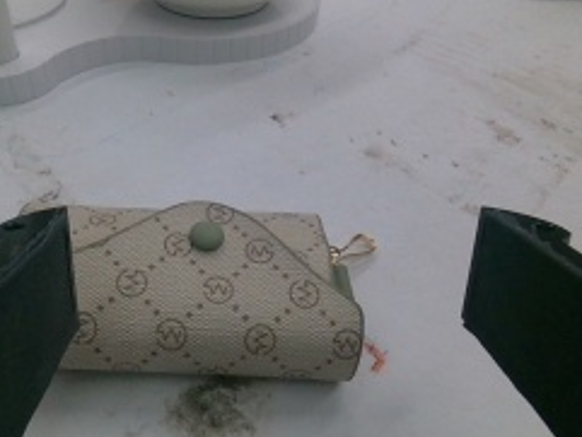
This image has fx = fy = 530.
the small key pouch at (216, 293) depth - 14.7 cm
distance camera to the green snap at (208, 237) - 15.6 cm
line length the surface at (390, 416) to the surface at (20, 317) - 11.9 cm
